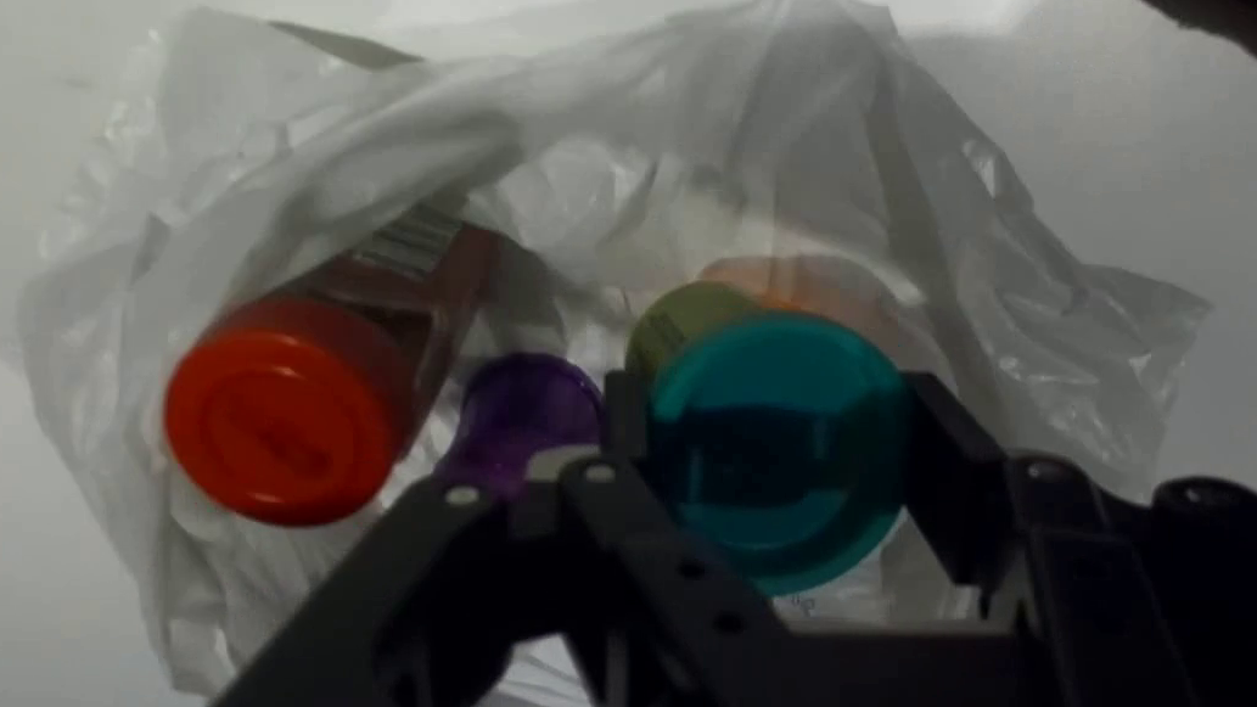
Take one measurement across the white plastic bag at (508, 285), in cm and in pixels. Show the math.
True size ≈ 23.0 cm
Endpoints: (34, 389), (1015, 176)
Size in the image = √((1015 − 34)² + (389 − 176)²) = 1004 px
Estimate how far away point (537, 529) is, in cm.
11.9
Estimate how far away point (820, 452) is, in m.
0.15
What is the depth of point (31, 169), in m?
0.26
